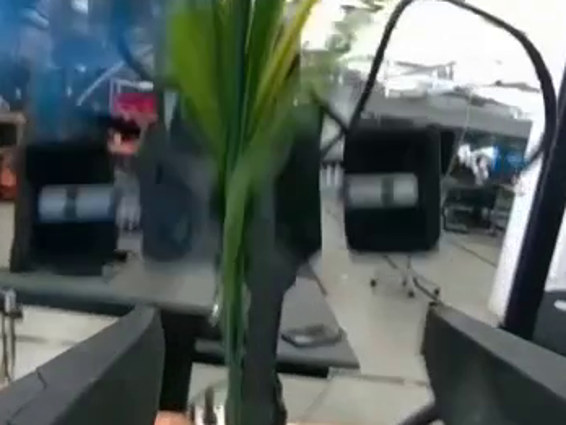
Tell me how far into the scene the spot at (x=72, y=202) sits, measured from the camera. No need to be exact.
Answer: 235 mm
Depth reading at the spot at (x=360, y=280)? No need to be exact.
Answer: 5217 mm
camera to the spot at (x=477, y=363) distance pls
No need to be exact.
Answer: 86 mm
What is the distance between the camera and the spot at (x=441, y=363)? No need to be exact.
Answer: 98 mm
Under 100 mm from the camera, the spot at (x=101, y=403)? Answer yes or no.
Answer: Yes
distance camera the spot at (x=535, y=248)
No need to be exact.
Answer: 746 mm
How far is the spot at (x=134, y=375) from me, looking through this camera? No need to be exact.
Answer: 83 mm
